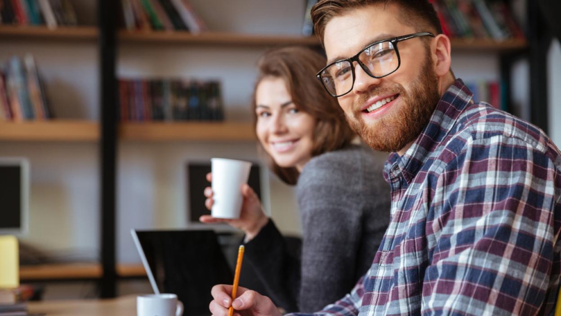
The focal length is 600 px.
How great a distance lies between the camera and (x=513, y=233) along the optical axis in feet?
2.35

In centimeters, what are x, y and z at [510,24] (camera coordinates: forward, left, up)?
(338, -129, 76)

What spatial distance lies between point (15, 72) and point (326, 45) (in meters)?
2.35

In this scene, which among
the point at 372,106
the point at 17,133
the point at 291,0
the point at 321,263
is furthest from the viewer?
the point at 291,0

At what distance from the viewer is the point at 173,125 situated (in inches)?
121

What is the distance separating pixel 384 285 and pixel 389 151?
0.23m

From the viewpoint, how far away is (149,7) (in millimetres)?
3115

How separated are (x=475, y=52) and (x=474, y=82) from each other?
0.94 feet

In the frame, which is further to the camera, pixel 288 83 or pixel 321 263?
pixel 288 83

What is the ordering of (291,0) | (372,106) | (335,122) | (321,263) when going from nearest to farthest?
(372,106) < (321,263) < (335,122) < (291,0)

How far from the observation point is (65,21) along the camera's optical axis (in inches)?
122

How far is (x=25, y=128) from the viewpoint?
295 cm

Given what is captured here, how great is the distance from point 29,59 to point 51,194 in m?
0.74

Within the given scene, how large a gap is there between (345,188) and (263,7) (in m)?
2.21

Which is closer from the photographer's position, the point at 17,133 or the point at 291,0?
the point at 17,133

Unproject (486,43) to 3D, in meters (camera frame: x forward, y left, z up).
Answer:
(3.32, -1.14, 0.63)

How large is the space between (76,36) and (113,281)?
128cm

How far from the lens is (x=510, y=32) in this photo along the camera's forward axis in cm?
336

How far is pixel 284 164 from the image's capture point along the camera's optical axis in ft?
6.01

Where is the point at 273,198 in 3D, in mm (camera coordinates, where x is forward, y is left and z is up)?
(3461, 38, -232)

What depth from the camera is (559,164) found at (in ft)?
2.60

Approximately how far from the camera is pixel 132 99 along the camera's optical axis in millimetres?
3096
